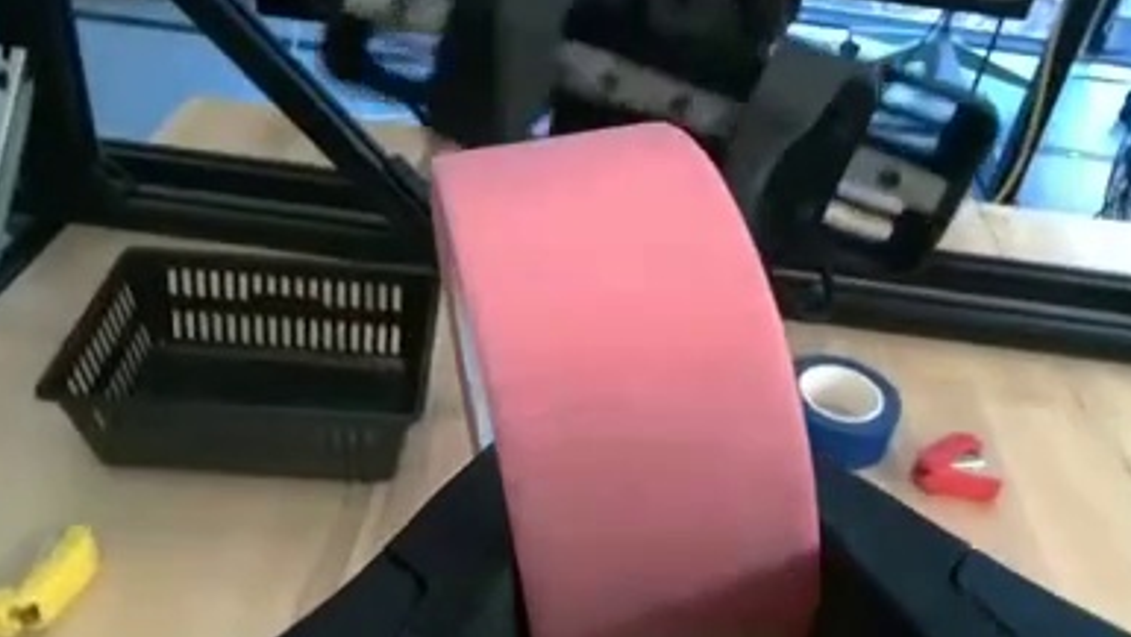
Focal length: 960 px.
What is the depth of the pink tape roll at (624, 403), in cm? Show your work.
Actual size ~ 2.6 cm
Edge pixels: (497, 451), (796, 387)
Size in pixels = sqrt((796 - 497)**2 + (451 - 387)**2) = 306 px
Depth = focal length * actual size / size in pixels = 960 * 2.6 / 306 = 8.2 cm
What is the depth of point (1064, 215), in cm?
70.6
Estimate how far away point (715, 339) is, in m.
0.081
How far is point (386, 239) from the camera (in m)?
0.567
